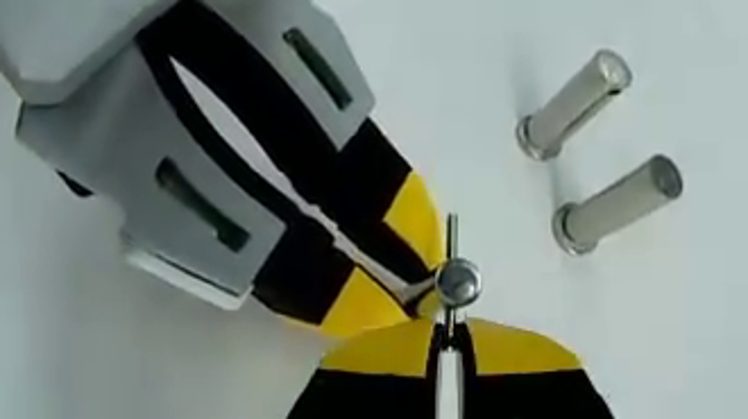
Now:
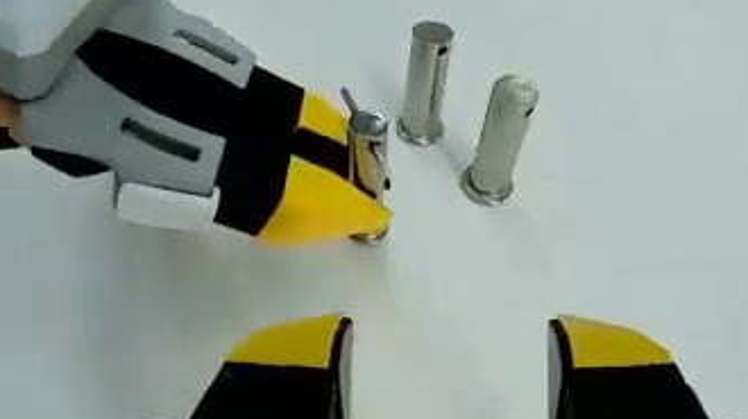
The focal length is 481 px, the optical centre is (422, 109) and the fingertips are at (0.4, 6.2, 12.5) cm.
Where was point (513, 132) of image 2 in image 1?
[640, 204]
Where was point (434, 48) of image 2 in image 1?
[607, 85]
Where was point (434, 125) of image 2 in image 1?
[556, 145]
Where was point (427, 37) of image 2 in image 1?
[607, 71]
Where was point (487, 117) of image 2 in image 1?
[624, 180]
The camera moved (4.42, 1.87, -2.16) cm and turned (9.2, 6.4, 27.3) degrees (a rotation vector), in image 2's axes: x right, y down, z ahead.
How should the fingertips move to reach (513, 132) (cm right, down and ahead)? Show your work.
Same point in image 1: (640, 204)
Lens distortion: too large to triangulate
Depth ≈ 20.1 cm
Right of the camera = (x − centre x) × depth / focal length = (513 − 422) × 20.1 / 481 = 3.8 cm
Down from the camera = (y − centre y) × depth / focal length = (132 − 109) × 20.1 / 481 = 1.0 cm
From the fingertips = (right, down, depth) − fingertips = (3.8, 1.0, 20.1) − (0.4, 6.2, 12.5) = (3.4, -5.2, 7.6) cm
Between the fingers? no
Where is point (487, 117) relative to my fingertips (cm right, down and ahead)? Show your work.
Same point in image 1: (624, 180)
Lens distortion: too large to triangulate
Depth ≈ 20.8 cm
Right of the camera = (x − centre x) × depth / focal length = (487 − 422) × 20.8 / 481 = 2.8 cm
Down from the camera = (y − centre y) × depth / focal length = (117 − 109) × 20.8 / 481 = 0.3 cm
From the fingertips = (right, down, depth) − fingertips = (2.8, 0.3, 20.8) − (0.4, 6.2, 12.5) = (2.4, -5.9, 8.3) cm
Between the fingers? no
